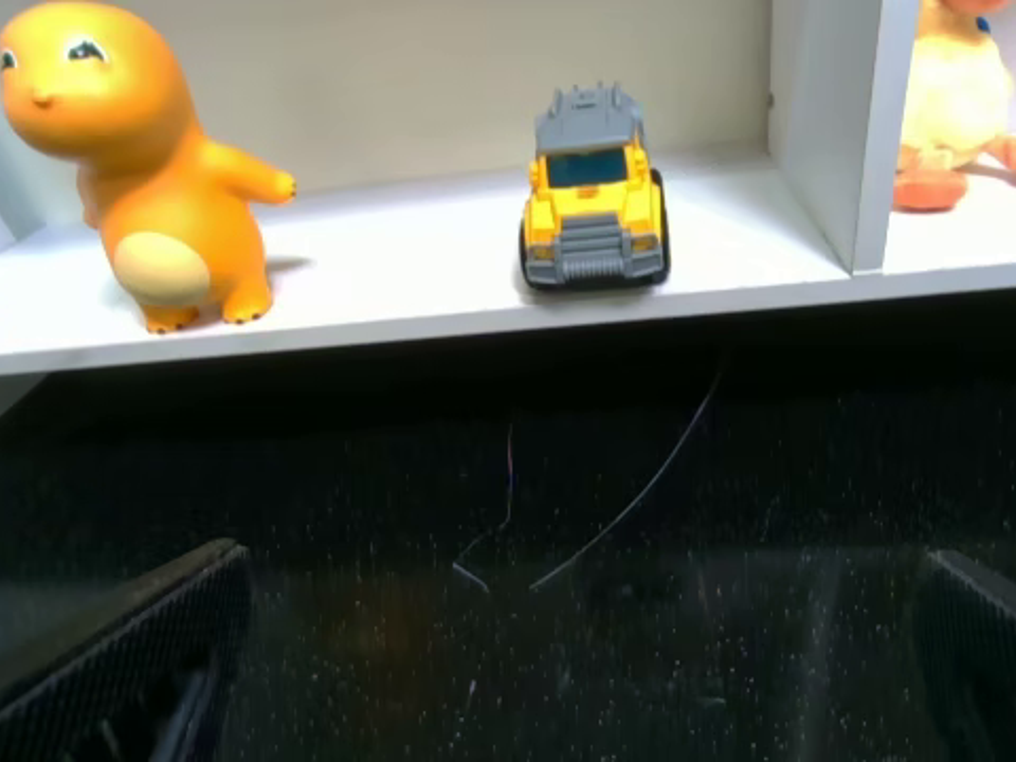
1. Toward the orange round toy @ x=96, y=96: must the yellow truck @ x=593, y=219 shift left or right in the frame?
Left.
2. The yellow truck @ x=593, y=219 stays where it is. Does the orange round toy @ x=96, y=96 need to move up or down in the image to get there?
Down.
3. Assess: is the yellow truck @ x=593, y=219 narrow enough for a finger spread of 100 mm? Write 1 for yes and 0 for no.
1
